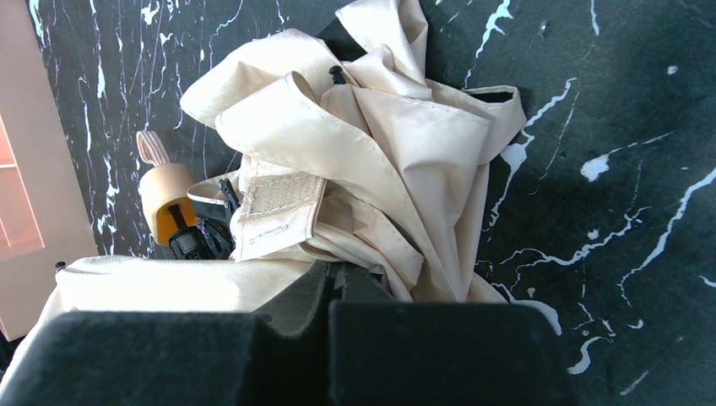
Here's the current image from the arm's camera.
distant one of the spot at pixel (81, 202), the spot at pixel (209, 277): the spot at pixel (81, 202)
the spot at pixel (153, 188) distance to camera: 18cm
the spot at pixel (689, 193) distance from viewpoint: 8cm
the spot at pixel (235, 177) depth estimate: 15cm
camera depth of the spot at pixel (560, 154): 10cm
